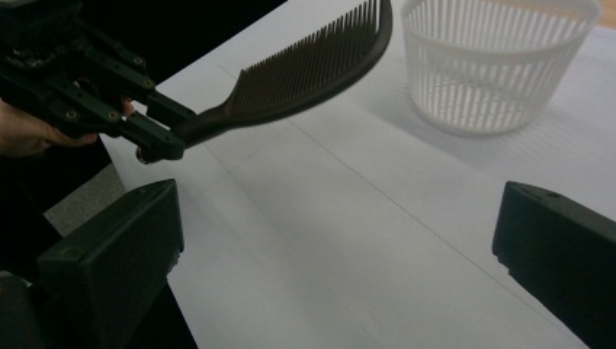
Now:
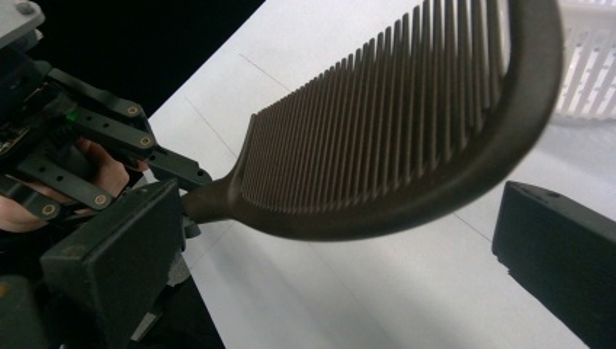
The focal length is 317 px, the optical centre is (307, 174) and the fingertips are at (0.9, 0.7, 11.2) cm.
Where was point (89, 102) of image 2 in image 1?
[104, 47]
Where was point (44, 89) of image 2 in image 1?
[70, 29]
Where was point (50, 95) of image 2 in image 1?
[74, 34]
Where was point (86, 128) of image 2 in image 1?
[100, 66]
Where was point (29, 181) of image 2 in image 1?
[55, 92]
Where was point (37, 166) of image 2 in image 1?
[60, 83]
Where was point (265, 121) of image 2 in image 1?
[255, 70]
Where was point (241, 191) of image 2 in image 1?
[234, 109]
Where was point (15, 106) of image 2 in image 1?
[49, 35]
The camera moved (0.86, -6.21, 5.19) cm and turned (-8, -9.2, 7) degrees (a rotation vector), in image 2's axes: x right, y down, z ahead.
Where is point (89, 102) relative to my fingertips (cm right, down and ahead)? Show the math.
Match in image 1: (104, 47)
Lens distortion: small
Without the rotation = (104, 47) rotated by (8, 9.2, -7) degrees = (144, 29)
Parallax in y = 29 - 102 = -73 px
Pixels from centre = 29 - 174 = -145 px
Depth = (focal length * move down - pixels from centre * move ahead) / parallax = (317 * (-6.21) - (-145) * 5.19) / (-73) = (-1968.57 - (-752.55)) / (-73) = -1216.02 / (-73) = 16.7 cm
Right of the camera = (x - centre x) * depth / focal length = (89 - 307) * 16.7 / 317 = -11.5 cm
Down from the camera = (y - centre y) * depth / focal length = (102 - 174) * 16.7 / 317 = -3.8 cm
From the fingertips = (right, down, depth) - fingertips = (-11.5, -3.8, 16.7) - (0.9, 0.7, 11.2) = (-12.4, -4.5, 5.5) cm
Between the fingers? no
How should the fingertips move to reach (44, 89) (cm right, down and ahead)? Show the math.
Match in image 1: (70, 29)
Lens distortion: small
Without the rotation = (70, 29) rotated by (8, 9.2, -7) degrees = (112, 17)
Parallax in y = 17 - 89 = -72 px
Pixels from centre = 17 - 174 = -157 px
Depth = (focal length * move down - pixels from centre * move ahead) / parallax = (317 * (-6.21) - (-157) * 5.19) / (-72) = (-1968.57 - (-814.83)) / (-72) = -1153.74 / (-72) = 16.0 cm
Right of the camera = (x - centre x) * depth / focal length = (44 - 307) * 16.0 / 317 = -13.3 cm
Down from the camera = (y - centre y) * depth / focal length = (89 - 174) * 16.0 / 317 = -4.3 cm
From the fingertips = (right, down, depth) - fingertips = (-13.3, -4.3, 16.0) - (0.9, 0.7, 11.2) = (-14.2, -5.0, 4.8) cm
Between the fingers? no
